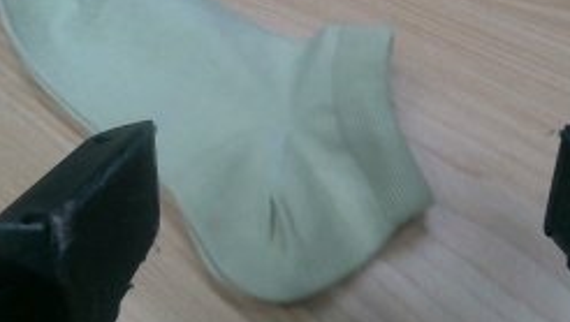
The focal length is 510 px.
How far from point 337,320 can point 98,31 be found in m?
0.15

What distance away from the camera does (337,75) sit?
0.542 feet

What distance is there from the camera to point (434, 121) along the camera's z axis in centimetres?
17.8

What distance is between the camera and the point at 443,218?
0.16 metres

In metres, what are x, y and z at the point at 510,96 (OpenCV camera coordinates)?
(0.083, -0.024, 0.180)

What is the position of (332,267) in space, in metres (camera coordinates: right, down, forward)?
(0.014, 0.031, 0.150)

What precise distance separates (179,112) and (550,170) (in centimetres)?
12.8

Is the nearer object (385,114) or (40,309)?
(40,309)

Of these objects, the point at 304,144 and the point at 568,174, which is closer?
the point at 568,174

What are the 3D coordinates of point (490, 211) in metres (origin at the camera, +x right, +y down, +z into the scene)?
(0.065, 0.016, 0.159)

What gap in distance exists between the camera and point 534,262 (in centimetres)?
15.0

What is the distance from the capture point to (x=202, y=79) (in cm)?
18.5

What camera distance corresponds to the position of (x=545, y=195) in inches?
6.30

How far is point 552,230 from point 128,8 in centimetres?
18.0

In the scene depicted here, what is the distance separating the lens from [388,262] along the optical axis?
0.511 feet

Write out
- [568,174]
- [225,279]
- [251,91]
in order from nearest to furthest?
[568,174], [225,279], [251,91]

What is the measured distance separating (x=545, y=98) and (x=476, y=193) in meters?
0.05

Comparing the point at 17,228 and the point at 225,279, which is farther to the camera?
the point at 225,279

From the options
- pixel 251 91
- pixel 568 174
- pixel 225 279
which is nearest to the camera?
pixel 568 174

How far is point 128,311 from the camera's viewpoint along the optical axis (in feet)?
0.52

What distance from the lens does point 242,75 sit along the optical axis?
18.1cm

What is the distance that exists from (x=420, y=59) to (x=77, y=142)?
13.4cm

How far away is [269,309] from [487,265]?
2.62 inches
